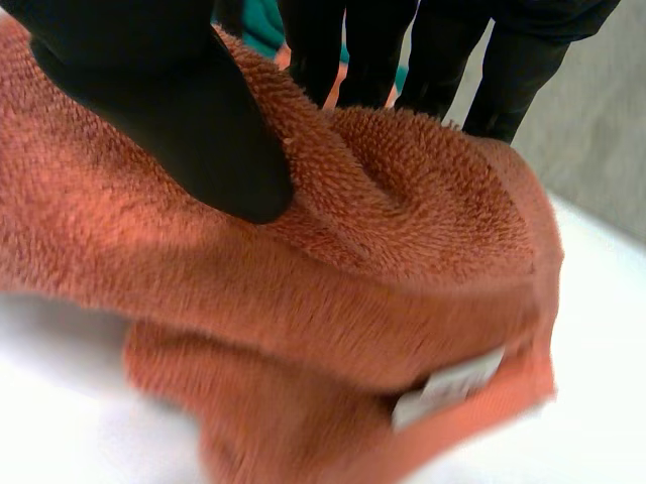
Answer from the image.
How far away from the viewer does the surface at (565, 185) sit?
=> Its depth is about 60.1 centimetres.
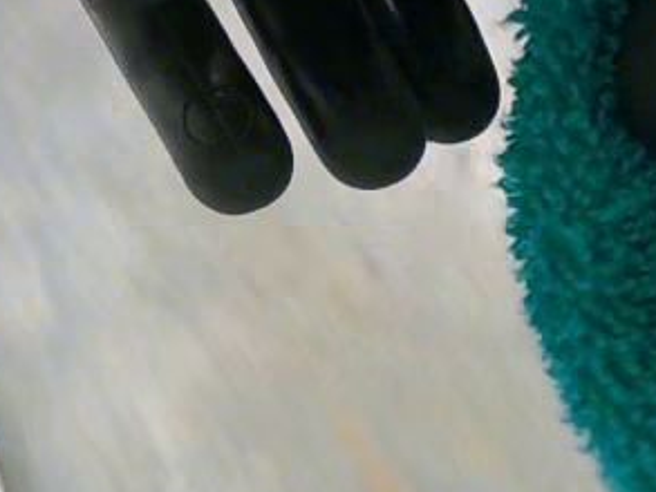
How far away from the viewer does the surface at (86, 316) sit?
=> Its depth is about 69.9 centimetres.
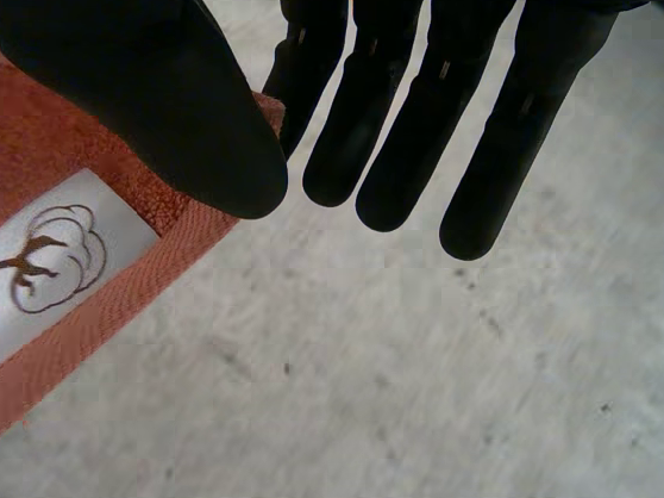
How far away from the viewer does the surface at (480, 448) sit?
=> Its depth is about 53.5 centimetres.
